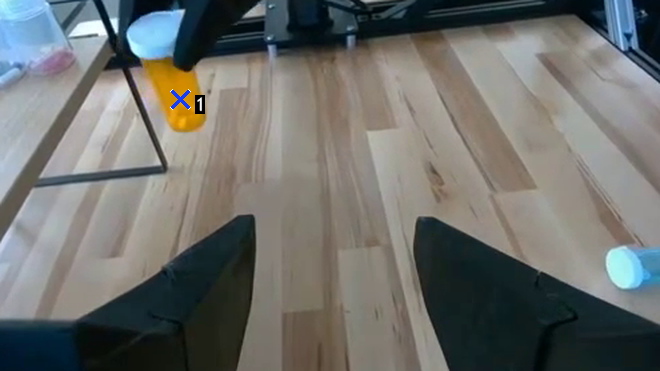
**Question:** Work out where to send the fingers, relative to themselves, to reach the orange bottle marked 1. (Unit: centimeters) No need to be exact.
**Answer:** The move is 7 cm to the left, 1 cm up and 11 cm forward.

